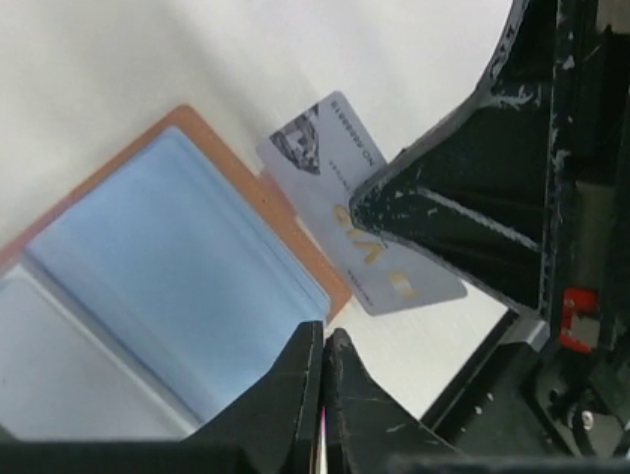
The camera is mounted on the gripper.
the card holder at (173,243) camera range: 0.21 metres
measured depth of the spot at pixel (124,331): 0.20 metres
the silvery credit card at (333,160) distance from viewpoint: 0.21 metres
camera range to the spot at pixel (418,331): 0.27 metres
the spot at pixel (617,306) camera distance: 0.13 metres
